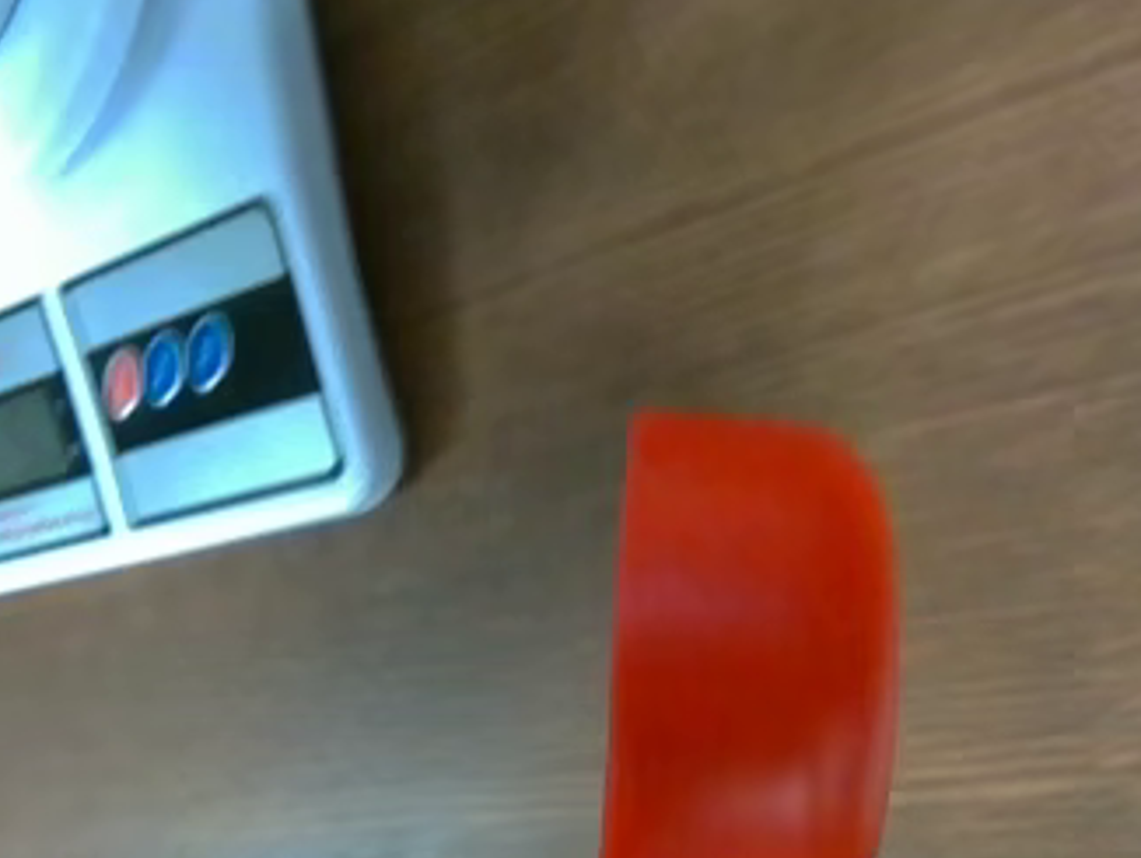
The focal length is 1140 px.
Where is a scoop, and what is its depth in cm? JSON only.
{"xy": [754, 632], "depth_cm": 10.7}
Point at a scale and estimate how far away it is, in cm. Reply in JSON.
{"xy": [92, 211], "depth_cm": 24.1}
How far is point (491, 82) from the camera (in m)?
0.217
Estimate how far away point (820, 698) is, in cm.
10.7
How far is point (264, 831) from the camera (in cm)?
27.2
